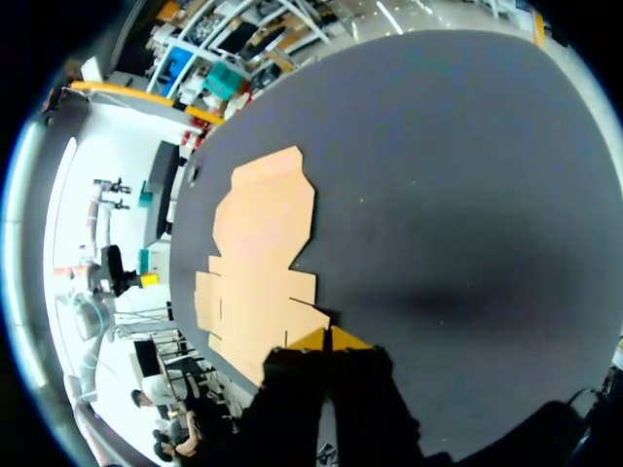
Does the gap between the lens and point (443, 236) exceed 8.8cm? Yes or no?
yes
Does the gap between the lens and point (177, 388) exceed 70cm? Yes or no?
yes
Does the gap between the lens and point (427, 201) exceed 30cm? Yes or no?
no
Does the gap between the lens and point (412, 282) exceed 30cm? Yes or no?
no
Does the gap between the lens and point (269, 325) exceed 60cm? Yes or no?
no
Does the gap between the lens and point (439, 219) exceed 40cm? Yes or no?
no
